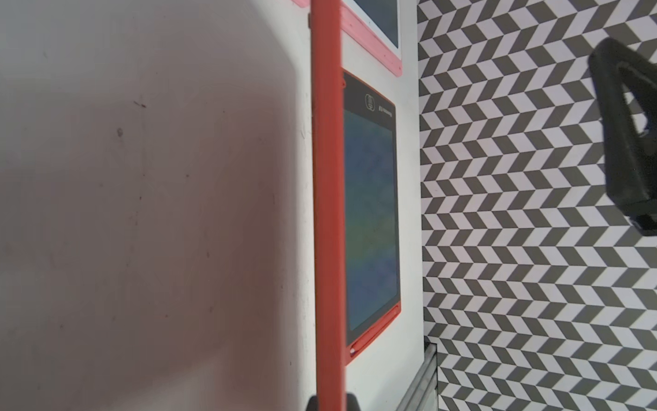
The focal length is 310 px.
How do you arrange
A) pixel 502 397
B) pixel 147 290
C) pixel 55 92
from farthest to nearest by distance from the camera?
1. pixel 502 397
2. pixel 147 290
3. pixel 55 92

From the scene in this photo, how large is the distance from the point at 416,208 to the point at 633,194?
1.161ft

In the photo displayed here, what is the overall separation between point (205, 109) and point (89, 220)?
0.228 feet

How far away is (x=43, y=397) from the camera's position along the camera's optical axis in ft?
0.278

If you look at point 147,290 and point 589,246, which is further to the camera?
point 589,246

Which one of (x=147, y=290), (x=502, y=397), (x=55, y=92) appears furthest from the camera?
(x=502, y=397)

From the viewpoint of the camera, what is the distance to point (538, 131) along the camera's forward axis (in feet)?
1.614

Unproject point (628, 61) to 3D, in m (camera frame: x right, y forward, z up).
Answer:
(0.170, 0.198, 0.076)

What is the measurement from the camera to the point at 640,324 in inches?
17.37

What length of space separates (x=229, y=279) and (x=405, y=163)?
1.265ft

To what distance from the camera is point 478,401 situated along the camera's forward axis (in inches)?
21.65

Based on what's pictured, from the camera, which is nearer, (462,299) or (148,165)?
(148,165)

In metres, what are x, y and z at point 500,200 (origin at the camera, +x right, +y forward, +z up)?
(0.271, 0.519, 0.004)

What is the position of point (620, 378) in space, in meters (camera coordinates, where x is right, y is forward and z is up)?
(0.417, 0.452, -0.234)

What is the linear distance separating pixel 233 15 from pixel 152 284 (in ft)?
0.431

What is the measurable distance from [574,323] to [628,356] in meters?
0.071

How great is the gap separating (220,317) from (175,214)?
5.3 centimetres

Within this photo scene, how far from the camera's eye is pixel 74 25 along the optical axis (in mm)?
101

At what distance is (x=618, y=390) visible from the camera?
453 mm

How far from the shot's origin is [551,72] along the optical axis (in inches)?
19.00

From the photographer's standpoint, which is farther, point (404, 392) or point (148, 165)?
point (404, 392)

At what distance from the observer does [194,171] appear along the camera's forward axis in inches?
5.44

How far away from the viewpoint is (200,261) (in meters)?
0.138
